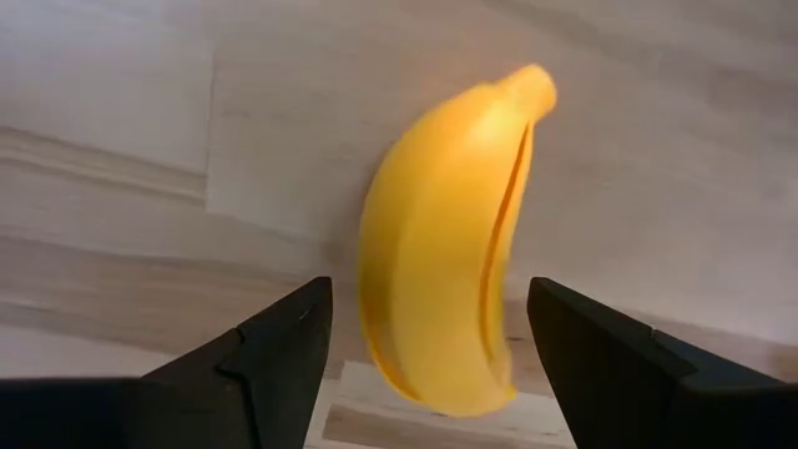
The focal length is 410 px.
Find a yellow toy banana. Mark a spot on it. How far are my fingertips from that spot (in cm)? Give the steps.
Where the fingertips would meet: at (439, 298), depth ≈ 11.0 cm
Yellow toy banana: at (439, 218), depth ≈ 8.5 cm
Ahead = object depth − fingertip depth = 8.5 − 11.0 = -2.5 cm
Right of the fingertips ≈ -0.2 cm
Down from the fingertips ≈ -2.1 cm
Total distance = √(ahead² + right² + down²) = √((-2.5)² + (-0.2)² + (-2.1)²) = 3.3 cm
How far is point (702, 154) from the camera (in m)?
0.10
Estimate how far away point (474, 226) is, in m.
0.09
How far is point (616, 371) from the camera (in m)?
0.07
